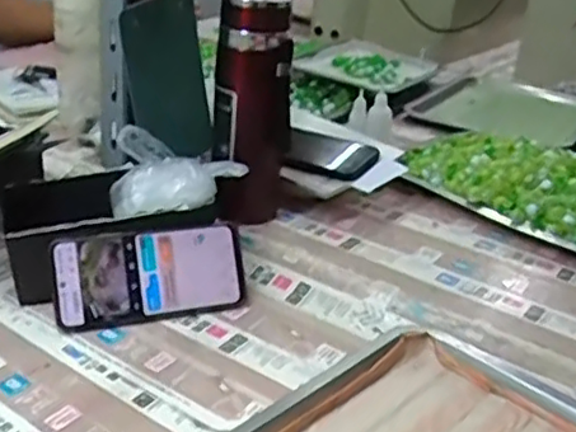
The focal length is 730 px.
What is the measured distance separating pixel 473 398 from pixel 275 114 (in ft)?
1.06

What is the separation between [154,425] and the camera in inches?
20.58

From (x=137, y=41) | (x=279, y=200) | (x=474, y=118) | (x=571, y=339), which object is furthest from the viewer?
(x=474, y=118)

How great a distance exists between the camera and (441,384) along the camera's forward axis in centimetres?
58.0

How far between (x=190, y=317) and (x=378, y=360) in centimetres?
16.7

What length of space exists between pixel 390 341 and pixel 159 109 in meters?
0.31

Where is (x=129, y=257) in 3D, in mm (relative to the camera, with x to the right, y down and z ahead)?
(-136, 35, 627)

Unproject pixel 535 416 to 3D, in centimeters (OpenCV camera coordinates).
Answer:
(18.5, 14.9, 54.8)

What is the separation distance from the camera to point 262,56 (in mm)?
679

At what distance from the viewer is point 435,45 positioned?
4.654 ft

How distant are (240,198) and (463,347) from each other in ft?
0.88

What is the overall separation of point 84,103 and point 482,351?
1.809 feet

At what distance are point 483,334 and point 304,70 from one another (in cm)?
62.6

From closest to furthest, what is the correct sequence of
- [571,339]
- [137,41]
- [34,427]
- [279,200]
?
[34,427] → [571,339] → [137,41] → [279,200]

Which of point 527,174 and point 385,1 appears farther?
point 385,1

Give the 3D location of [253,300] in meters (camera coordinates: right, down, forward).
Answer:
(-0.031, 0.076, 0.665)

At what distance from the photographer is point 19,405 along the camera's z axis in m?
0.53

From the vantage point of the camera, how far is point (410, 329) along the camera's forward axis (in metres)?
0.61

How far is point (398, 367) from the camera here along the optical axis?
59.2 centimetres

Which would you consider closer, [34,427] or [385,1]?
[34,427]

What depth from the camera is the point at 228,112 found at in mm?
702

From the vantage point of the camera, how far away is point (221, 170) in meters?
0.67
